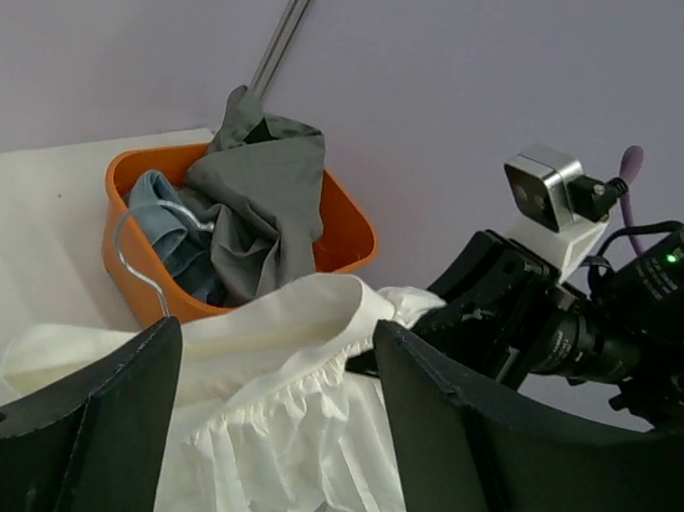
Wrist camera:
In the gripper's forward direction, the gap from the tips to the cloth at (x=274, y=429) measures 1.4 inches.
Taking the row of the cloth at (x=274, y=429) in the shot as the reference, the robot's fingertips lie above it.
